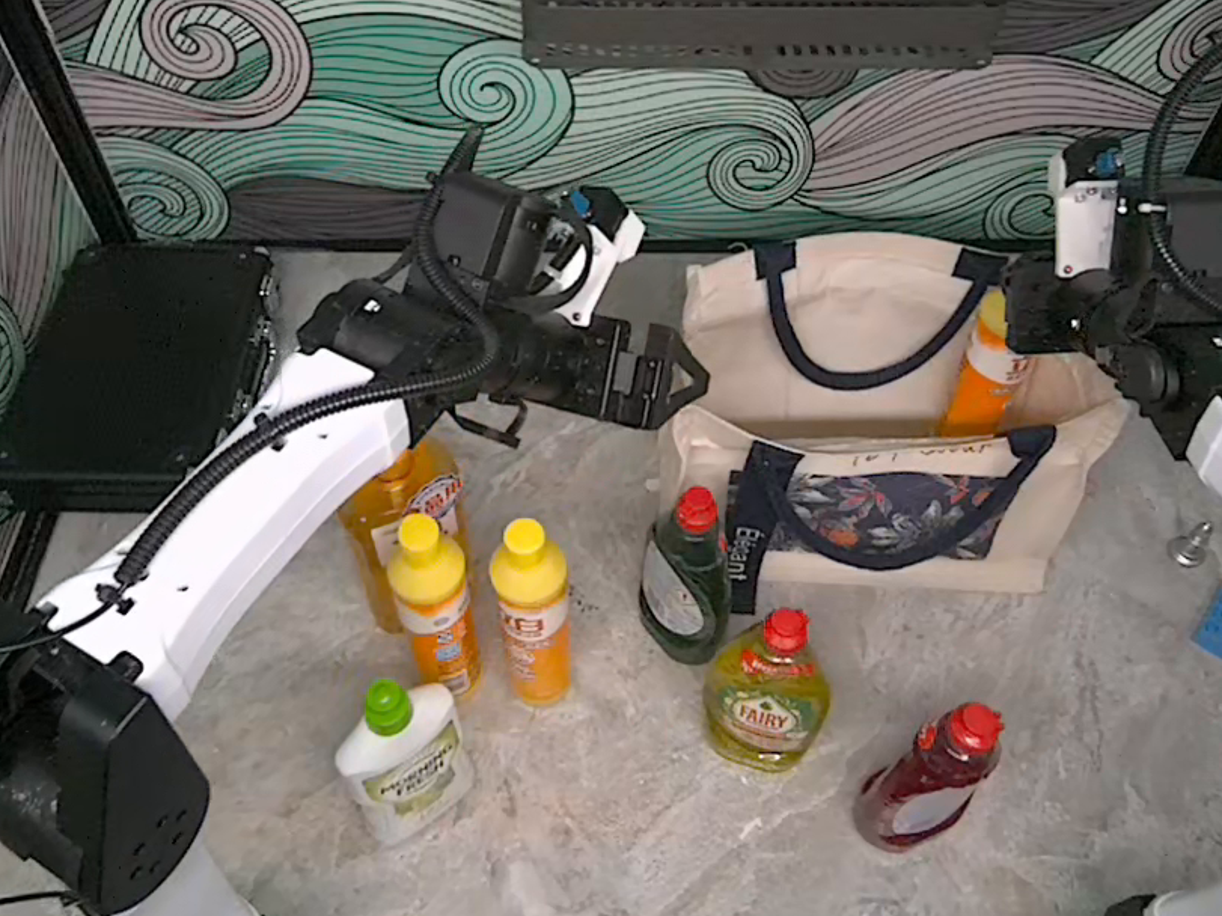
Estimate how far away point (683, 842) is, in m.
0.83
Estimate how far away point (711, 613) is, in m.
0.85
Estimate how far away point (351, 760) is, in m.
0.73
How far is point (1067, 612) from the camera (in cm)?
95.6
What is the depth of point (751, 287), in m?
0.91
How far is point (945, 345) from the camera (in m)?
0.95
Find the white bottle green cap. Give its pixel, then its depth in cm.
(407, 767), 74.7 cm
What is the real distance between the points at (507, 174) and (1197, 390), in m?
0.79
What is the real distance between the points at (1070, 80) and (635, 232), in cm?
63.4
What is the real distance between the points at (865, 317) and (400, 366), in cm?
54.1
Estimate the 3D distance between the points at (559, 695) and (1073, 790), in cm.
41.0
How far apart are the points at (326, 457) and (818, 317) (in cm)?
55.1
